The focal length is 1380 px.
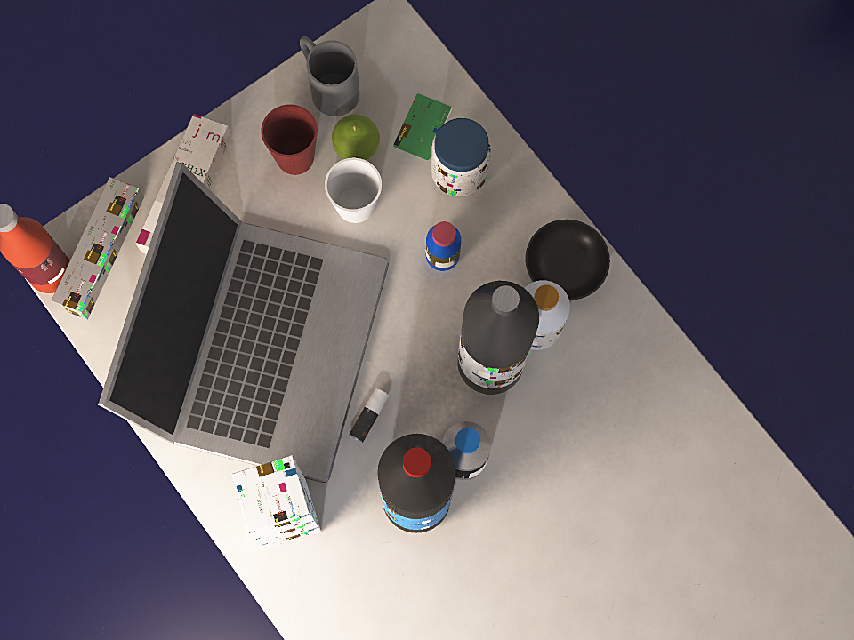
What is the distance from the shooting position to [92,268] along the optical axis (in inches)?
71.36

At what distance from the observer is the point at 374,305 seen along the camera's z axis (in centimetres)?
183.0

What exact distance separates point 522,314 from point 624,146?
1.407 meters

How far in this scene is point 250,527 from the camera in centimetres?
156.3

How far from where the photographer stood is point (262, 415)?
179.0 cm

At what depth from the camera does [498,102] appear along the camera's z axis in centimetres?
290.8

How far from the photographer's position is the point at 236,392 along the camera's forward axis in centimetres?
179.8

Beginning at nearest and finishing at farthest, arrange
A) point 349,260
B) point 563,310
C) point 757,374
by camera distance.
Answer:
point 563,310, point 349,260, point 757,374

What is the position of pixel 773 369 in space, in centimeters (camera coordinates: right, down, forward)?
(69.4, 9.9, 276.7)

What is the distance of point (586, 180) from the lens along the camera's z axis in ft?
9.402

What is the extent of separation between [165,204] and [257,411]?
0.300 meters

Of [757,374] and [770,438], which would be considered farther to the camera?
[757,374]

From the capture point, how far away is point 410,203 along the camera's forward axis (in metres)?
1.880

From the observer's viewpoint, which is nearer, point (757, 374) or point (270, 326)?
point (270, 326)

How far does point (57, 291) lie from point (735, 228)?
1531 mm

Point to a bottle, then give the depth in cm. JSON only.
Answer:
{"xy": [443, 246], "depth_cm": 177.8}

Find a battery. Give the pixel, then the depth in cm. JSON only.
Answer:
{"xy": [368, 415], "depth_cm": 178.3}

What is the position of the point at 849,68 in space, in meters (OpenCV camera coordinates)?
(0.899, -0.536, 2.935)

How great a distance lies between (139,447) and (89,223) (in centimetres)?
97.1
